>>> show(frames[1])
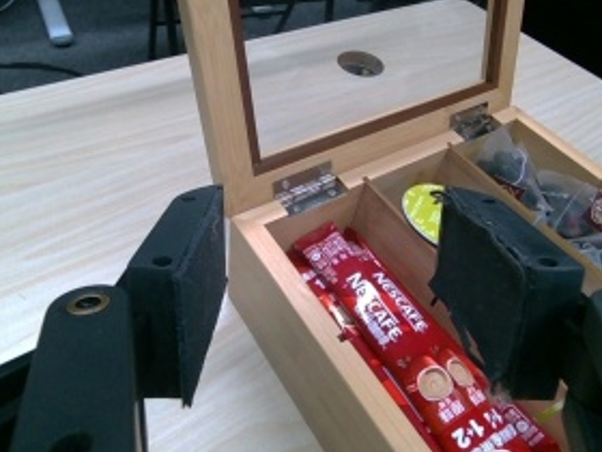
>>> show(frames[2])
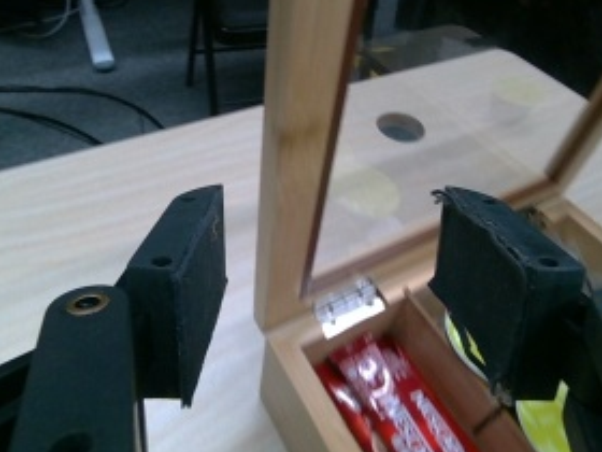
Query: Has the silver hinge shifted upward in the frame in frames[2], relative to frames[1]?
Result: no
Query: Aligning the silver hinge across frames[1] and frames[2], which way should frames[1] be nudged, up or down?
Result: down
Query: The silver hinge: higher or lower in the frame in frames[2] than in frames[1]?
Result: lower
